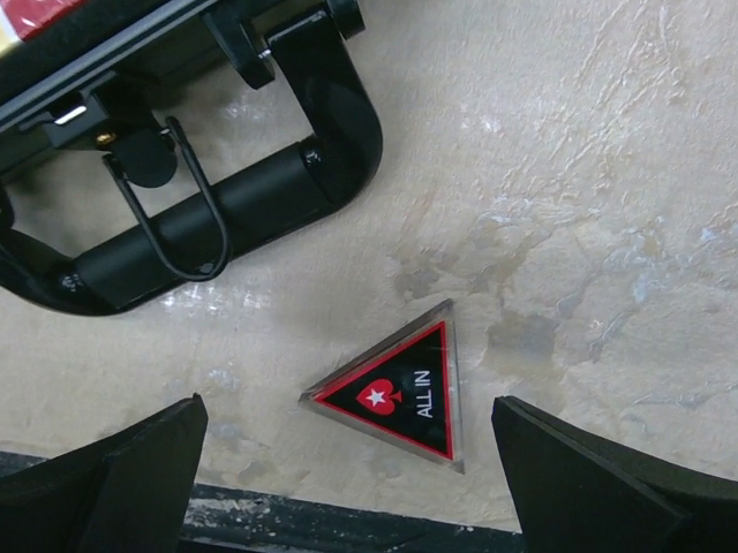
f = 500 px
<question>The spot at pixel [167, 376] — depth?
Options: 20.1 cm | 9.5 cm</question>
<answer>20.1 cm</answer>
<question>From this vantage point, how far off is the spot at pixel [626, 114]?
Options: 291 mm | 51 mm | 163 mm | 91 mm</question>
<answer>163 mm</answer>
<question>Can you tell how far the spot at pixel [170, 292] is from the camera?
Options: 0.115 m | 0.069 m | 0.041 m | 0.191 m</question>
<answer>0.191 m</answer>
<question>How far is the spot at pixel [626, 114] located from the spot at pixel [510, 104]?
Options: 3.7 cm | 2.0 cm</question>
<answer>3.7 cm</answer>
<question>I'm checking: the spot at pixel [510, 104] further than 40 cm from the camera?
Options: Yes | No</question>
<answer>No</answer>
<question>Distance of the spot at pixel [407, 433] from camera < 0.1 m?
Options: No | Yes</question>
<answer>No</answer>
